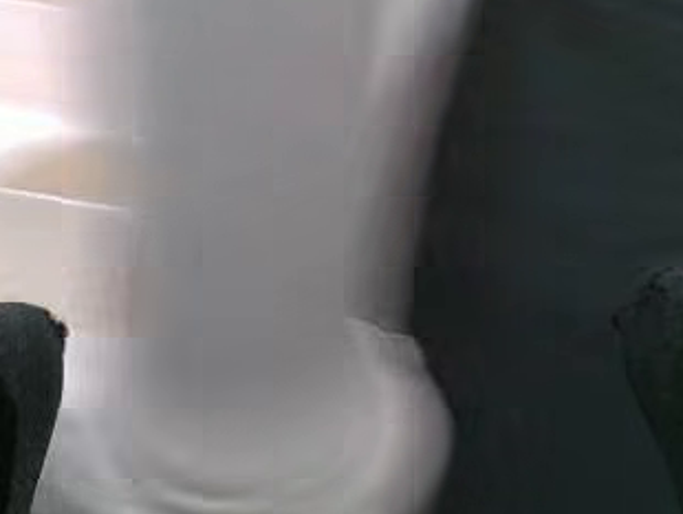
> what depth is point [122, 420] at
13.0 cm
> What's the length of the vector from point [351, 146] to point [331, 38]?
1.4 cm
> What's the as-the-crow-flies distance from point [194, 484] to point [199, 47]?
6.4 cm
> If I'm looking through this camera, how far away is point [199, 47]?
10.5 cm
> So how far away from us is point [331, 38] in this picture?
10.7 cm
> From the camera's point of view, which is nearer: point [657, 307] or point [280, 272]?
Point [657, 307]
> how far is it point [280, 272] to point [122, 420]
3.5 cm
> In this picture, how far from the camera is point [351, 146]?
11.4 cm
